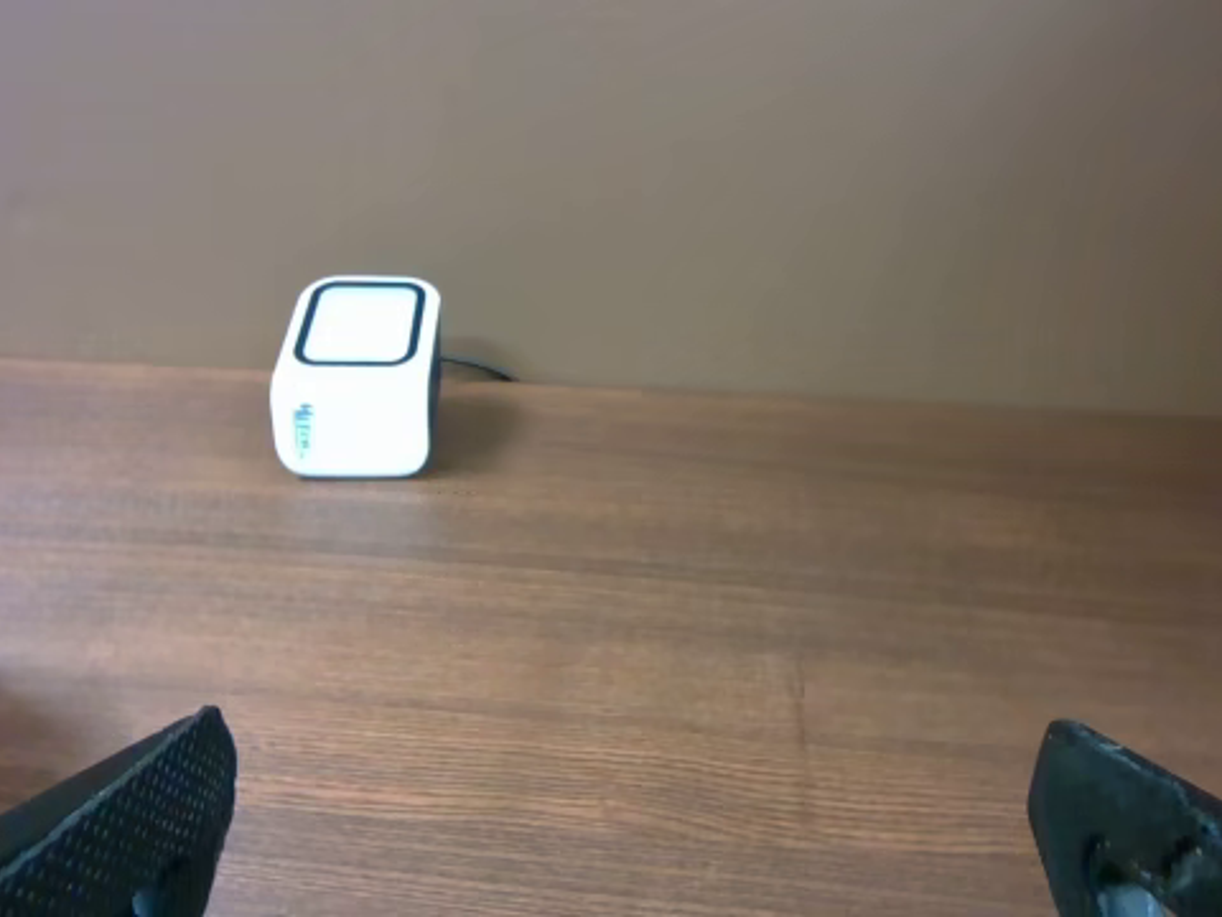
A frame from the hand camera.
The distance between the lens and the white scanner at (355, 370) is 47.9 cm.
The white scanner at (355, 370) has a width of 9.3 cm.
